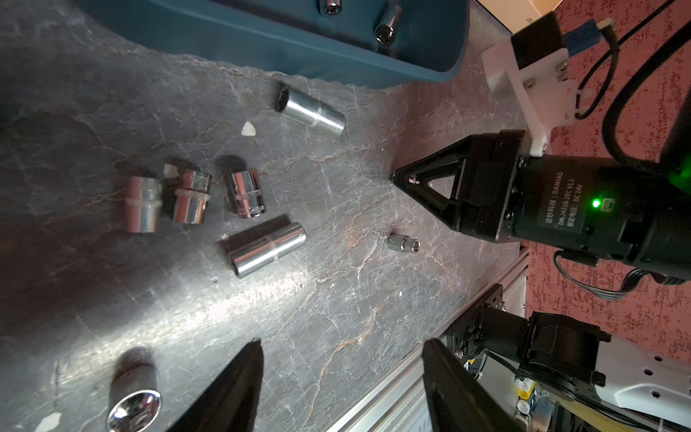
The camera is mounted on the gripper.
Prompt: Looking from the camera, how much further away is point (519,364) than the tiny socket at (403,243)? (in centimetres) Return JSON.
Response: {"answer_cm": 8.4}

Prompt: Not the pixel distance, the real one: how far is the tiny socket at (403,243) from point (519,364)? (in centimetres) Return JSON.
Response: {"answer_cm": 25.1}

Prompt: What is the depth value of point (305,280)? (in centimetres) Return JSON.
Response: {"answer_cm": 18.7}

Prompt: Who is nearer to the camera, point (463,347) or point (530,192)? Return JSON.
Response: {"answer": "point (530,192)"}

Prompt: How far is point (204,270) from me, looking through this camera? (in centimetres) Return JSON.
Response: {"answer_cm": 14.1}

Prompt: Point (284,143) — depth? (in centimetres) Return JSON.
Response: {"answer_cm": 16.7}

Prompt: How far does point (371,335) lie from the point of view of this shot? (in centimetres) Return JSON.
Response: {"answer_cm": 24.4}

